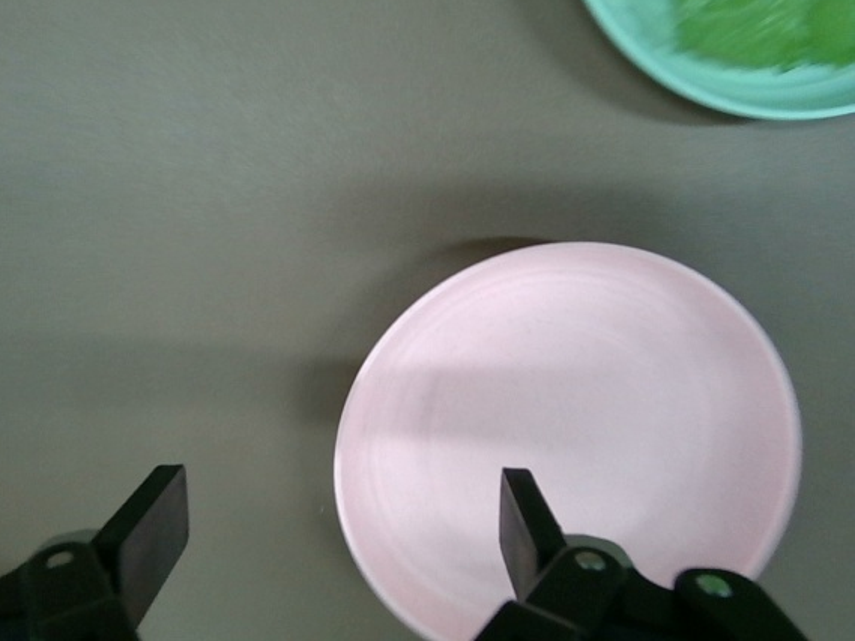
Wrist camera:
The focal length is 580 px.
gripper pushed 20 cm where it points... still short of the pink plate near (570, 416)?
No.
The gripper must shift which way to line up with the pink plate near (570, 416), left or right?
Right.
